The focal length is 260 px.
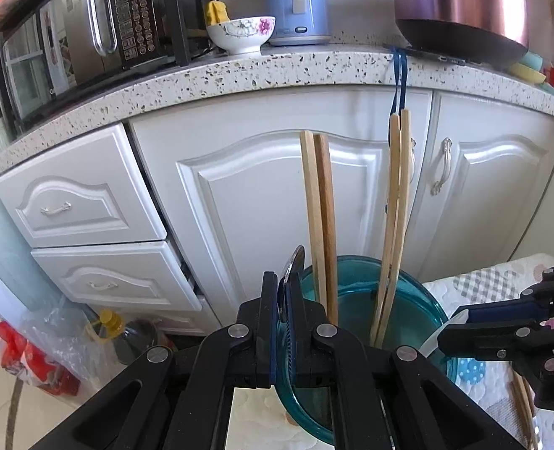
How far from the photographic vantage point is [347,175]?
1.233 ft

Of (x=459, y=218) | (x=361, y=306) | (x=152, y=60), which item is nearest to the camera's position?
(x=361, y=306)

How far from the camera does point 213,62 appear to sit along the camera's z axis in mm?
271

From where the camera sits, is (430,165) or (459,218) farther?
(459,218)

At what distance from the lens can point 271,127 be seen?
1.071ft

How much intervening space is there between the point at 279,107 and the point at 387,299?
25.6 centimetres

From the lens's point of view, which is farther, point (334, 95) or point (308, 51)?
point (334, 95)

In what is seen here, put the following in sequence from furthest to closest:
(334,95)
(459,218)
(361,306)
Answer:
(459,218) > (334,95) > (361,306)

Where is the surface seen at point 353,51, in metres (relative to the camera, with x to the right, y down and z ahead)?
(0.092, -0.210, 0.252)

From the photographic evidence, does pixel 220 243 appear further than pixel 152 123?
Yes

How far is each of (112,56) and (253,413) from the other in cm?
54.5

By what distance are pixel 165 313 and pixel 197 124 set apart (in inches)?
21.00

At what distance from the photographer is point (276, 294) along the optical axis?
0.334 ft

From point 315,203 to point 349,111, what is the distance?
8.80 inches

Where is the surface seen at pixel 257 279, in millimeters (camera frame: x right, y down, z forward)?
(-41, 116, 541)

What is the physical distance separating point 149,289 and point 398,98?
574 mm

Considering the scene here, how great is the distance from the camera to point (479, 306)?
0.343 feet

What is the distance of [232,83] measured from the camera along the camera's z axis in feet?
0.88

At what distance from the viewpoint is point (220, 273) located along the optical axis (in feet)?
1.73

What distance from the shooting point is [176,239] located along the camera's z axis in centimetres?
46.2

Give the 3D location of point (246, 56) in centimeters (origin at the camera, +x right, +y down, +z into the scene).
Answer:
(-4.0, -21.8, 28.3)

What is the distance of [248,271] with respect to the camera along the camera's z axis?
52.2 cm

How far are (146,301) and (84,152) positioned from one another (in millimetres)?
370
